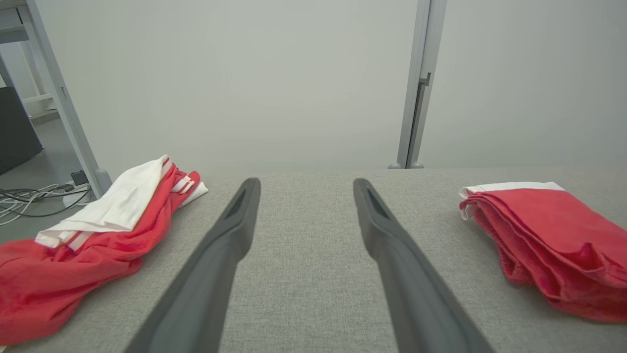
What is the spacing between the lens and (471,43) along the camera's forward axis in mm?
581

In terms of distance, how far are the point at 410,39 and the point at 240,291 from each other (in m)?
0.647

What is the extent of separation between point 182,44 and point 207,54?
0.216 ft

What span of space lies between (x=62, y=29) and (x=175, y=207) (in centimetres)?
69.4

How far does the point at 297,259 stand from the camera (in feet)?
0.836

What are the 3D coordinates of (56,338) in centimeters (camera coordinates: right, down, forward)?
(-21.8, 13.8, 19.3)

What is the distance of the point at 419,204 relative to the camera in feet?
1.090

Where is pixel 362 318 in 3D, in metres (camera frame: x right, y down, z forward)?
(0.040, 0.116, 0.199)

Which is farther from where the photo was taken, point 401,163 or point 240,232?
point 401,163

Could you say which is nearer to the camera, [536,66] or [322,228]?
[322,228]

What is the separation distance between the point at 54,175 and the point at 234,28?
1.478 m

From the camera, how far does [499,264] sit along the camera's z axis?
0.236 meters

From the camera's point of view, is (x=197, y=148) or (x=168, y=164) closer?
(x=168, y=164)

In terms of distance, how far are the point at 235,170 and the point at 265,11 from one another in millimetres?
449

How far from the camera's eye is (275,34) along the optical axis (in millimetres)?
586

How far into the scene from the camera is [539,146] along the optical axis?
699 mm

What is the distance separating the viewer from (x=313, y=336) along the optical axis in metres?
0.190

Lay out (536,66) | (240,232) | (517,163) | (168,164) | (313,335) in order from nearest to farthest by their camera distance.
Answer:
1. (240,232)
2. (313,335)
3. (168,164)
4. (536,66)
5. (517,163)

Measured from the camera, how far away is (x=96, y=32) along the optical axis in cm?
58.8

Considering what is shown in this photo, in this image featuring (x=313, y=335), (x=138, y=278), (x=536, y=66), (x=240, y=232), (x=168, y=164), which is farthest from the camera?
(x=536, y=66)

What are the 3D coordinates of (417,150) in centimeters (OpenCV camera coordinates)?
(31.3, -7.8, 72.3)

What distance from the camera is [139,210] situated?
272 mm

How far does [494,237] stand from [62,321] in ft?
1.324
